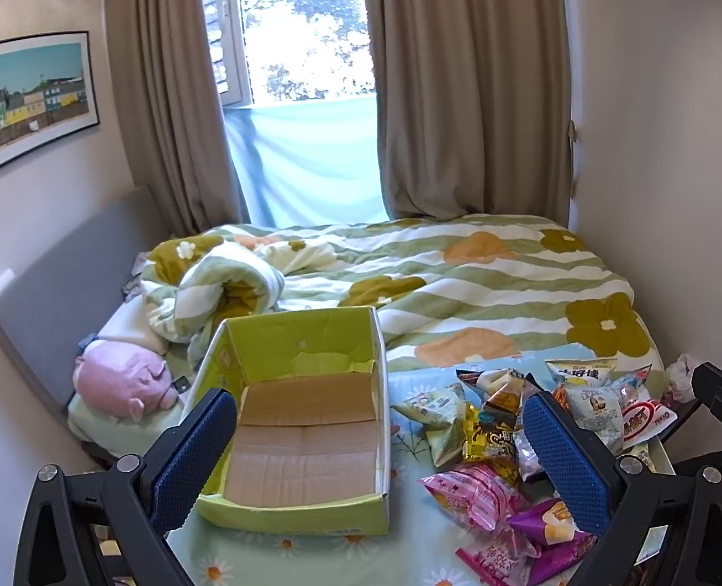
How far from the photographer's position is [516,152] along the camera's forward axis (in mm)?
1364

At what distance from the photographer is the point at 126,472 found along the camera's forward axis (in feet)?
0.200

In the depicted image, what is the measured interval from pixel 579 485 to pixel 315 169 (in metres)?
1.688

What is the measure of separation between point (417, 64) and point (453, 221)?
26.41 inches

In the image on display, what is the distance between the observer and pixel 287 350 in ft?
1.791

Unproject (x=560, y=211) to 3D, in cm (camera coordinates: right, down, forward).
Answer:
(97.2, -40.5, 143.1)

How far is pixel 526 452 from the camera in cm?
30.8

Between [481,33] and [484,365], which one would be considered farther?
[481,33]

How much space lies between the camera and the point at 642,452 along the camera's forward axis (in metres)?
0.291

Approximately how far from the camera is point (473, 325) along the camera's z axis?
0.885 m

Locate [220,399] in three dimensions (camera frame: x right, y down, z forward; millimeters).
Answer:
(-46, 34, 100)

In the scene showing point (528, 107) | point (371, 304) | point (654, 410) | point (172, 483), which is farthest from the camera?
point (528, 107)

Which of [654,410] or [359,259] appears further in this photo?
[359,259]

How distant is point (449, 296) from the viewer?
0.948 metres

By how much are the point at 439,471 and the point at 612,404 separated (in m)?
0.243

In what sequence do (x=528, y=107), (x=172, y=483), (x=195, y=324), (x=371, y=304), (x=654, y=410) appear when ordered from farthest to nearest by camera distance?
(x=528, y=107) → (x=371, y=304) → (x=195, y=324) → (x=654, y=410) → (x=172, y=483)

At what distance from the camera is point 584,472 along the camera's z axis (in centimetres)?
6.4

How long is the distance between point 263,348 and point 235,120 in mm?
1391

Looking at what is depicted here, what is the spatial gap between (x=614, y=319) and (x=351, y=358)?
2.484 feet

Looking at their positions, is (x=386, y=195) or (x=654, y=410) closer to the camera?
(x=654, y=410)

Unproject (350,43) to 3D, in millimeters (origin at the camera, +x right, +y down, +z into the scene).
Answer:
(-68, -1144, 1252)

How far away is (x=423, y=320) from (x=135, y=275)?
1196mm

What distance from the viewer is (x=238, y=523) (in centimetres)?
31.2
